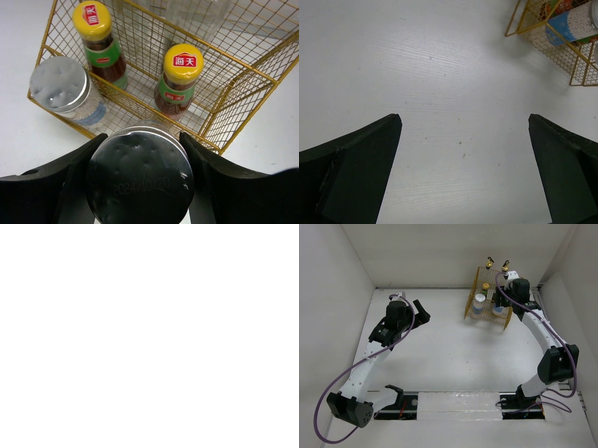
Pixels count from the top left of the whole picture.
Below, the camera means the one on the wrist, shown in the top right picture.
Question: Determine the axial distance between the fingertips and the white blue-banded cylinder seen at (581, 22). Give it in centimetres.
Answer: Around 25.5 centimetres forward.

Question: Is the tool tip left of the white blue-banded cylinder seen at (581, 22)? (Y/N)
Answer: Y.

